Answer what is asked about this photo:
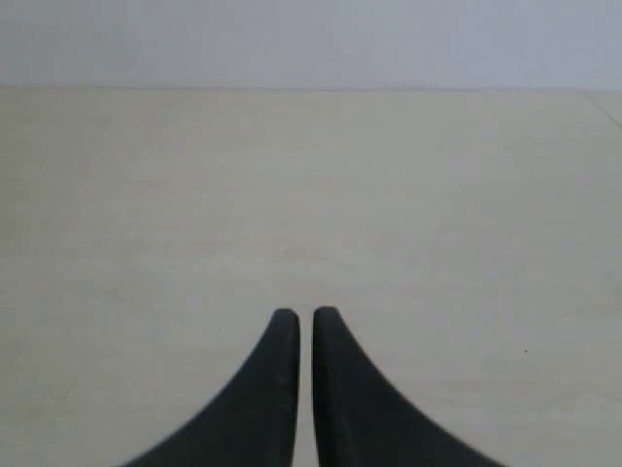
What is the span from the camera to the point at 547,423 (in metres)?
0.281

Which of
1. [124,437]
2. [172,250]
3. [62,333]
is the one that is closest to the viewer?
[124,437]

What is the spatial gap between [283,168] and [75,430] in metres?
0.299

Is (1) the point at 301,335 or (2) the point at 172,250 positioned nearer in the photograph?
(1) the point at 301,335

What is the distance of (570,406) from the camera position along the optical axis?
0.951 ft

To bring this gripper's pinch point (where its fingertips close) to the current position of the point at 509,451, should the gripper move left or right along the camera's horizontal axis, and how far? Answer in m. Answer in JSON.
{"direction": "right", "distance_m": 0.112}

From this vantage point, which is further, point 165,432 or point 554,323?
point 554,323

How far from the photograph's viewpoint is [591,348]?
0.323m

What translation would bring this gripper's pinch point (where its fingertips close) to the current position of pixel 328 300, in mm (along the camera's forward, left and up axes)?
(234, -15, -32)

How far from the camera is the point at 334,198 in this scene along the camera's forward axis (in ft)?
1.493

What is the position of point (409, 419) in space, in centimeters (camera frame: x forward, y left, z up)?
(7.2, -1.5, -3.1)

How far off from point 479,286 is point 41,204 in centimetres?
38.9

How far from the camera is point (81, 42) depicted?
2.044 feet

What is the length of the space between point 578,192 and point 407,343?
0.861 ft

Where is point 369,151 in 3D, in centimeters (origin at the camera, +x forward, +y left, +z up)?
(52.6, -6.6, 6.9)

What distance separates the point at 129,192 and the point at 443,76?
0.433 metres

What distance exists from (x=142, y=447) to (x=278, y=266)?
6.25 inches

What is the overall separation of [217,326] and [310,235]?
0.118 meters

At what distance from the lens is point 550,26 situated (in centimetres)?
60.4

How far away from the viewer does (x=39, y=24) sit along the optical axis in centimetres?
60.9

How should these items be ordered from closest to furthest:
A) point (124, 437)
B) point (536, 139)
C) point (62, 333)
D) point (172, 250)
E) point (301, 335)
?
point (301, 335)
point (124, 437)
point (62, 333)
point (172, 250)
point (536, 139)

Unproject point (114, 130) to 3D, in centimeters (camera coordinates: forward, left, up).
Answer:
(55.8, 22.6, 9.6)

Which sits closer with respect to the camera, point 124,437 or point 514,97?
point 124,437

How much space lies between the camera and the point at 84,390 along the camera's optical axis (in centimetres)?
29.5

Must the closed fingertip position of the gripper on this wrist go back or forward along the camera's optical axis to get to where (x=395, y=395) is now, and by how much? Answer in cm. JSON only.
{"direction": "back", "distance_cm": 4.0}

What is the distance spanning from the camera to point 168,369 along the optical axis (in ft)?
1.011

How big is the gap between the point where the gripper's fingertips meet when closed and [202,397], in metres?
0.201
